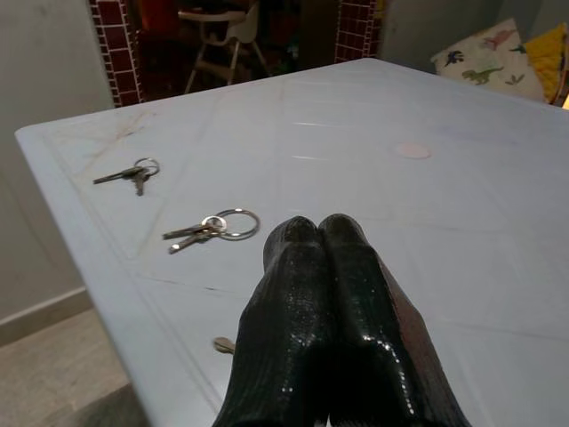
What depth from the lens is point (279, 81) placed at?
0.738 metres

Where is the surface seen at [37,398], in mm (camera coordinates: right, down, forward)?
(-611, 469, 891)

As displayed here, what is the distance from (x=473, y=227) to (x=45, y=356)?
1116mm

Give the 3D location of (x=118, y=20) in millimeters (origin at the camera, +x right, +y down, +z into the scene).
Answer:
(-387, -436, 837)

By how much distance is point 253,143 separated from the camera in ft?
1.555

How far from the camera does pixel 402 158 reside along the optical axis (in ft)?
1.466

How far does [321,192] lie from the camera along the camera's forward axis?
37.5cm

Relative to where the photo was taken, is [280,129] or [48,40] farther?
[48,40]

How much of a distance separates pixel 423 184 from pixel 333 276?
357mm

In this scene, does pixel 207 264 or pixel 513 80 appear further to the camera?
pixel 513 80

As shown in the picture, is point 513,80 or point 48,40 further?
point 513,80

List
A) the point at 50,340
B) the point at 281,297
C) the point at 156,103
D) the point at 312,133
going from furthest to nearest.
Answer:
the point at 50,340 > the point at 156,103 > the point at 312,133 > the point at 281,297

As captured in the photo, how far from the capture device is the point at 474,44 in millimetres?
1216

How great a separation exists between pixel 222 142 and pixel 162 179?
10.9 centimetres

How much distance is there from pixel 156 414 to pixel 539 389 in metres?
0.212

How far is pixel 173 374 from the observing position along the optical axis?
208mm

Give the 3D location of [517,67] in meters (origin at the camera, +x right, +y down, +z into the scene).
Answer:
(0.703, -0.428, 1.099)

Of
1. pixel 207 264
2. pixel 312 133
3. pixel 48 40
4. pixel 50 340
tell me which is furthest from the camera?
pixel 50 340

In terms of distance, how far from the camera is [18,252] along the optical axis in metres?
0.928

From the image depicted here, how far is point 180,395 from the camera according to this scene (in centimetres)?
19.7

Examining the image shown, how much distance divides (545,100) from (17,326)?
1653 mm

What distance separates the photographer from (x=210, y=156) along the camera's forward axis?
1.440 feet

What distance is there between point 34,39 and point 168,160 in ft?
2.098
